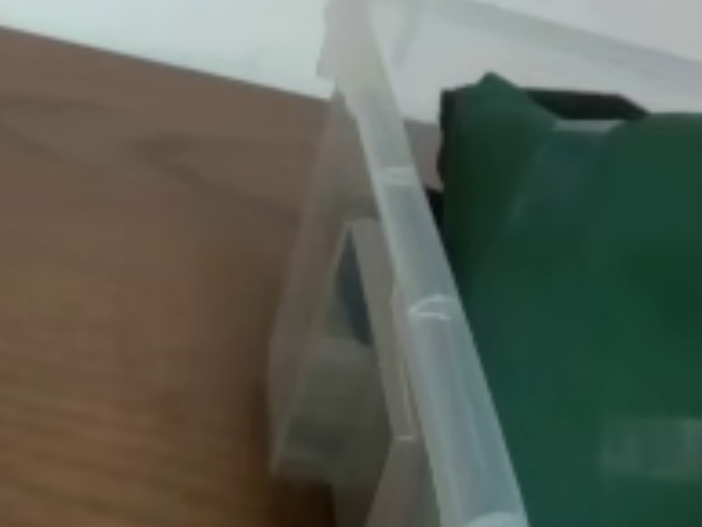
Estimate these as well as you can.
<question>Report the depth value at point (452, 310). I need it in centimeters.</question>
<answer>Approximately 21.9 centimeters.</answer>
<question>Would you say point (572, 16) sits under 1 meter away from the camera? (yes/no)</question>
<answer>yes</answer>
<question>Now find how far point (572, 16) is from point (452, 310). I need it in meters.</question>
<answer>It comes to 0.454 meters.</answer>
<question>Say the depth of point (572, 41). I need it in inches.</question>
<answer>Maybe 15.7 inches.</answer>
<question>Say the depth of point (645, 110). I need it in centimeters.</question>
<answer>That's 39.3 centimeters.</answer>
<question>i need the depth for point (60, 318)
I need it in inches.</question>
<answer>Looks like 15.9 inches.</answer>
